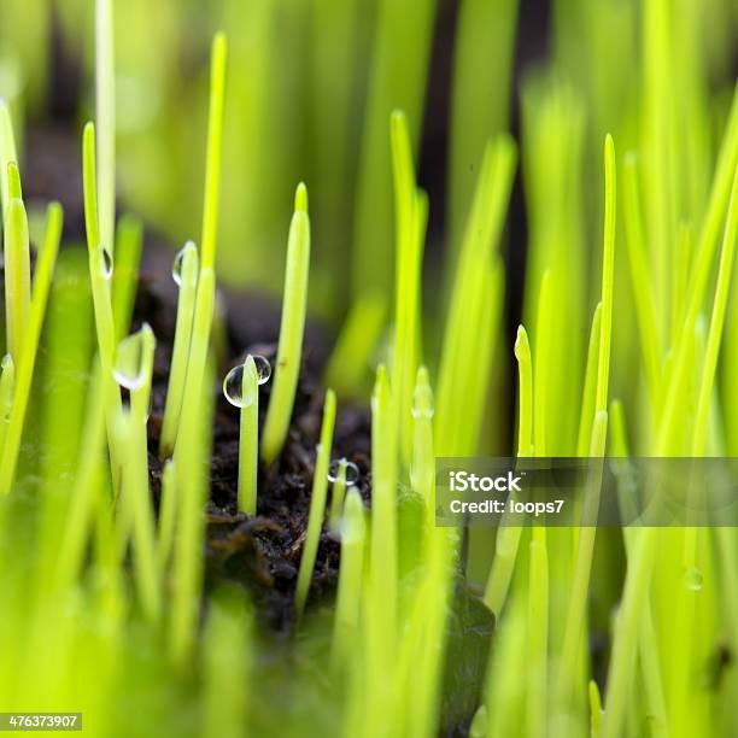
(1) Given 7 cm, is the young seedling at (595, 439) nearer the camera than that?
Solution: No
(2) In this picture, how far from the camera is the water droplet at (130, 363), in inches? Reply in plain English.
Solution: The camera sees the water droplet at (130, 363) at a depth of 4.0 in.
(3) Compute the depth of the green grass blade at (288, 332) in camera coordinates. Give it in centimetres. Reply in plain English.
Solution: The green grass blade at (288, 332) is at a depth of 10.9 cm.
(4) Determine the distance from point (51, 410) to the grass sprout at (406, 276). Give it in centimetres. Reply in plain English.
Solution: The grass sprout at (406, 276) lies at a distance from point (51, 410) of about 2.7 cm.
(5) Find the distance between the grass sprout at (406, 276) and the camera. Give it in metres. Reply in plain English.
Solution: Along the camera's viewing axis, the grass sprout at (406, 276) is 0.107 m out.
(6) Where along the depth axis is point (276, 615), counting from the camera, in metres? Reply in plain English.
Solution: Point (276, 615) lies at roughly 0.108 m from the camera.
